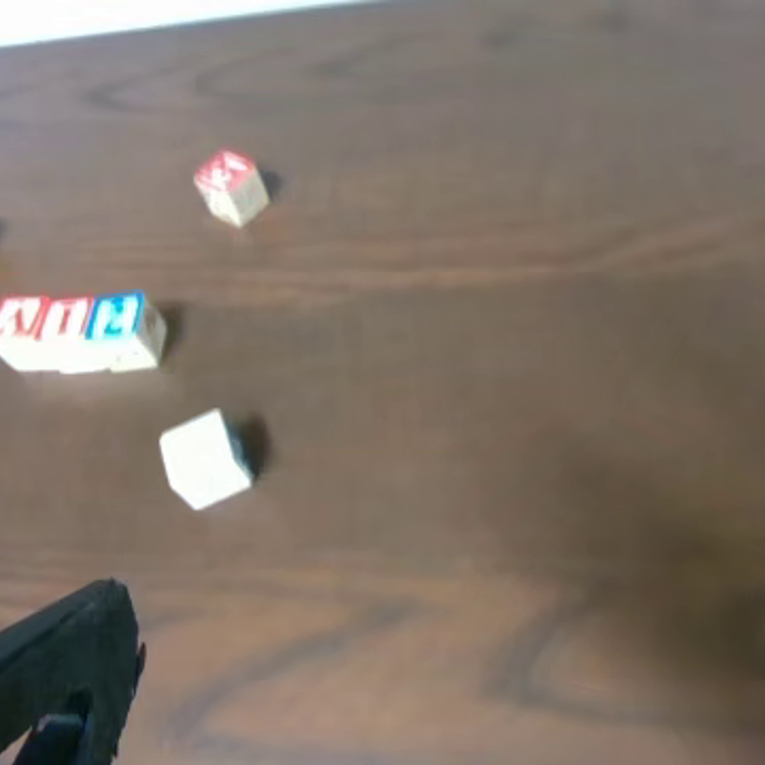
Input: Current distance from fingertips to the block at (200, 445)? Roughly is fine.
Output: about 0.26 m
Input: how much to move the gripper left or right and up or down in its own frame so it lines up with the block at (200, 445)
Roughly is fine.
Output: left by 0.12 m and down by 0.09 m
